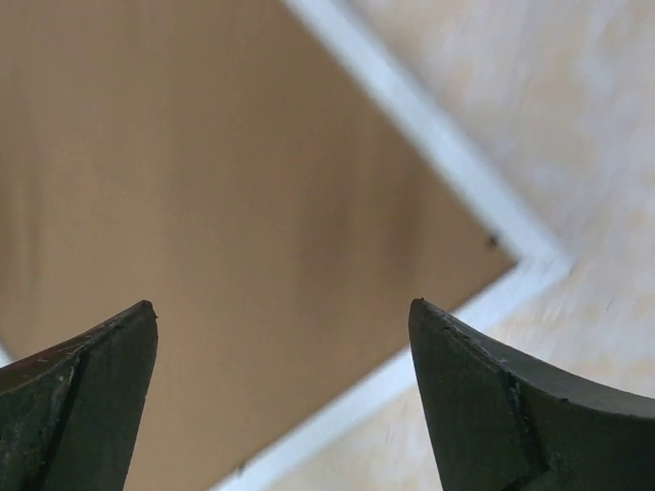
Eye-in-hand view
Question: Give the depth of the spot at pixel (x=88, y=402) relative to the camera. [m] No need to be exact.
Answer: 0.09m

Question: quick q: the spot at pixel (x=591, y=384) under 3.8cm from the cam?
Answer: No

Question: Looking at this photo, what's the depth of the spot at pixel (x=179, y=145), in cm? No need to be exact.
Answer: 26cm

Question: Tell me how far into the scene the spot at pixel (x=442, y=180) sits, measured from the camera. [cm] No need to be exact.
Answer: 25cm

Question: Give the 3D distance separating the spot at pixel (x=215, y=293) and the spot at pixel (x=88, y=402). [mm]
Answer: 183mm

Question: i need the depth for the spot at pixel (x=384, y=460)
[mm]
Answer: 283mm

